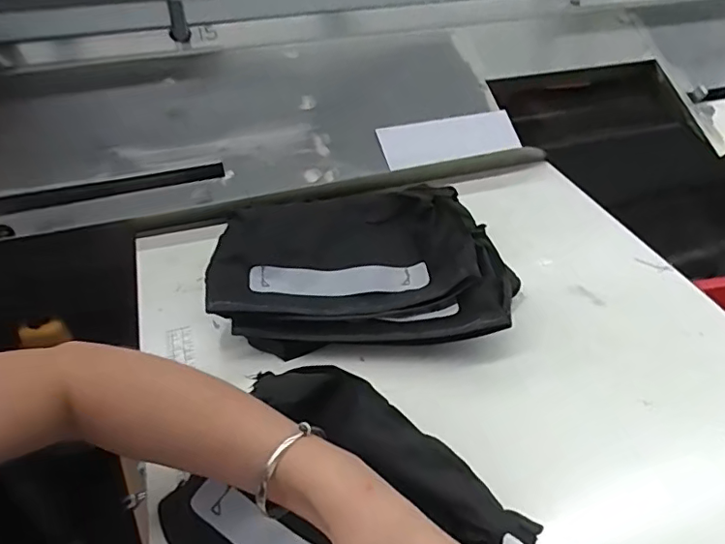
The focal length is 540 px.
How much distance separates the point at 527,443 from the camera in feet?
1.356

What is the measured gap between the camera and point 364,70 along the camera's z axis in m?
1.146

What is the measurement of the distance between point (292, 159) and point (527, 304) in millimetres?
437

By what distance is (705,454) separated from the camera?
40.8 centimetres

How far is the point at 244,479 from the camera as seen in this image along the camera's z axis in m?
0.302

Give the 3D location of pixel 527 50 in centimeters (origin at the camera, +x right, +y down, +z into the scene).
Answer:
(34.6, -46.5, 114.3)

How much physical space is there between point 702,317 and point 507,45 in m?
0.775

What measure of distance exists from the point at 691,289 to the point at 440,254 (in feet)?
0.844

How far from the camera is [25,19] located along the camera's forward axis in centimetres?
93.2

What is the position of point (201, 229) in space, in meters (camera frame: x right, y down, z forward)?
(-0.187, -0.049, 0.631)

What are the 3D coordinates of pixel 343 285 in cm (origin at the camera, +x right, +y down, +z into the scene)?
(-1.8, 1.2, 50.1)

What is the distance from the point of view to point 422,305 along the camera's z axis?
18.76 inches

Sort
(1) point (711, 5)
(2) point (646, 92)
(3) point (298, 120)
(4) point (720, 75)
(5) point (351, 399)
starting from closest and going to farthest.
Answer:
(5) point (351, 399) → (3) point (298, 120) → (4) point (720, 75) → (1) point (711, 5) → (2) point (646, 92)

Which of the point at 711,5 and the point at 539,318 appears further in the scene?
the point at 711,5

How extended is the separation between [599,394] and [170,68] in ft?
2.768

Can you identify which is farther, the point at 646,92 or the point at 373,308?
the point at 646,92

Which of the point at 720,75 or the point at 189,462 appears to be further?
the point at 720,75

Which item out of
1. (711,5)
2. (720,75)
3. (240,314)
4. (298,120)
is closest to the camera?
(240,314)

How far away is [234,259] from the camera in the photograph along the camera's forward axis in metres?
0.496

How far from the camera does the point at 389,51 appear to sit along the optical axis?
112.7 cm

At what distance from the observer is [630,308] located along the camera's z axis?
525 millimetres

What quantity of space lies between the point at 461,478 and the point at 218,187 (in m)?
0.574

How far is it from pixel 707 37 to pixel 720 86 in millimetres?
150
